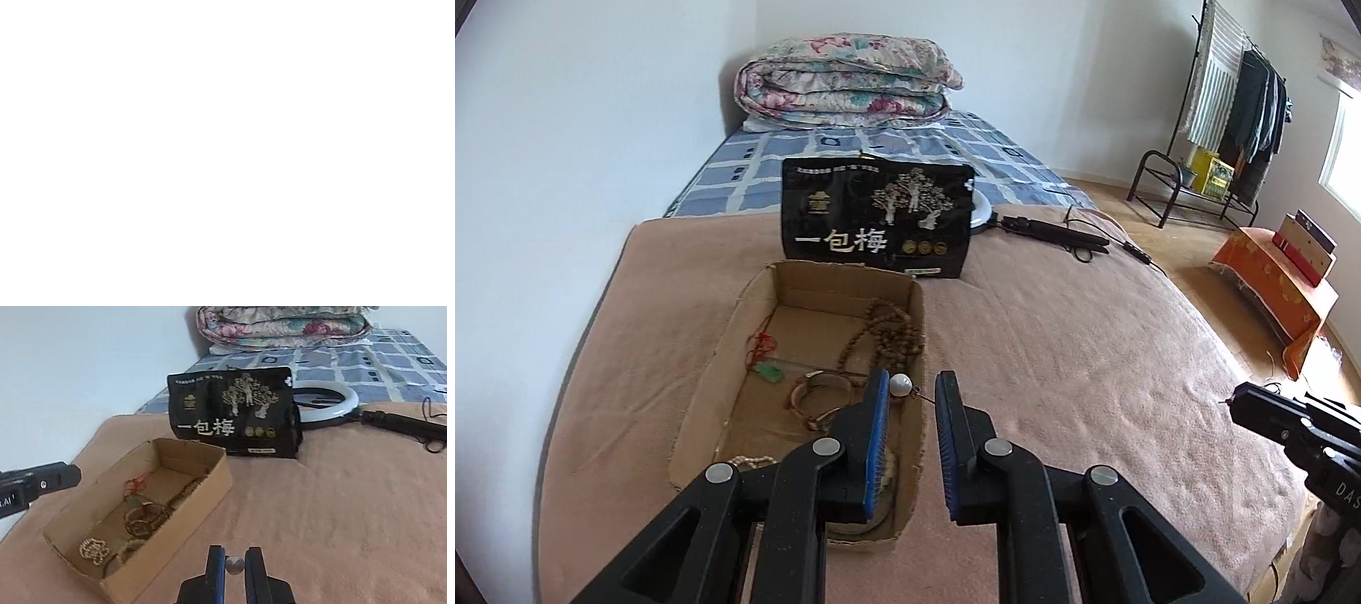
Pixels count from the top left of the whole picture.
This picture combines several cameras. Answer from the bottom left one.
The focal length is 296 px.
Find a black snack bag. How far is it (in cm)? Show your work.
Pixel: (232, 414)
Edges: (233, 369), (236, 455)
Size in the image = √((236 - 233)² + (455 - 369)²) = 86 px
True size ≈ 15.0 cm
Depth = focal length · true size / size in the image = 296 · 15.0 / 86 = 51.6 cm
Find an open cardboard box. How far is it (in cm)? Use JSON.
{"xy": [208, 494], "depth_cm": 40.2}
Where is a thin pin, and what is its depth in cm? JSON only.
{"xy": [235, 564], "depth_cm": 12.9}
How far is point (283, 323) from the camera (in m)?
1.081
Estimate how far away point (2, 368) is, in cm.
44.7
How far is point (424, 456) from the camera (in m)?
0.422
